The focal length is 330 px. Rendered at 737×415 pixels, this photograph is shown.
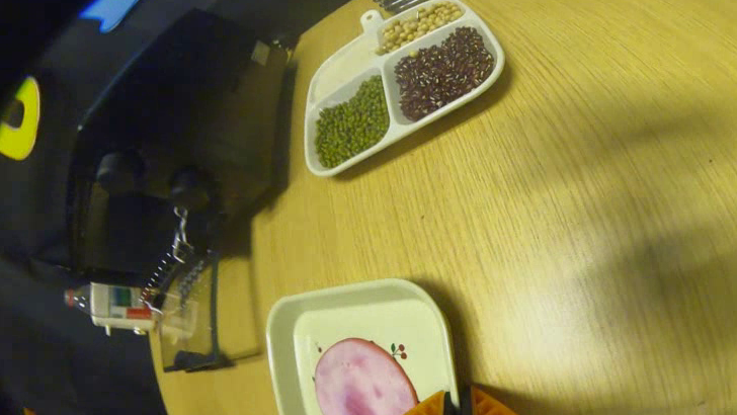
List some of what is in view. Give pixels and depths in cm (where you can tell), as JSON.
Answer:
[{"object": "divided tray", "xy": [338, 72], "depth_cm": 25.9}, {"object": "oven", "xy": [176, 122]}, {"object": "square white plate", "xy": [288, 335], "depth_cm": 21.2}]

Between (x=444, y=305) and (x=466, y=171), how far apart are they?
7.9 centimetres

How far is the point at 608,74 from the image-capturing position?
0.403 feet

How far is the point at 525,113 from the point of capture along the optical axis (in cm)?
14.9

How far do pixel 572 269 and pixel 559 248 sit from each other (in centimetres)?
1.2

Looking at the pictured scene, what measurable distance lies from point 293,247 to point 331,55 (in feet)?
0.78

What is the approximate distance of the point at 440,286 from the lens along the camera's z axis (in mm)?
152

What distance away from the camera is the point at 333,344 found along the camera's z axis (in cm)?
18.6

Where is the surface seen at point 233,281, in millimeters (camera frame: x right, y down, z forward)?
(-149, 81, 319)

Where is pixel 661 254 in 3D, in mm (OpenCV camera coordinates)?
(113, 16, 87)

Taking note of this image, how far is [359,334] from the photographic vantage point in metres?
0.17

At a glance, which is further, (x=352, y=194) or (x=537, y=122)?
(x=352, y=194)

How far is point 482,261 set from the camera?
0.463 feet

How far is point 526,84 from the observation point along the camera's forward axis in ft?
0.51

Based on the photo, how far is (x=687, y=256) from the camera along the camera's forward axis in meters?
0.08

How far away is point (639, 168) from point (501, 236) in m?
0.07

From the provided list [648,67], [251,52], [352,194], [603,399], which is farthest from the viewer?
[251,52]

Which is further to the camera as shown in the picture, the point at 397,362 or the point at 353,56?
the point at 353,56
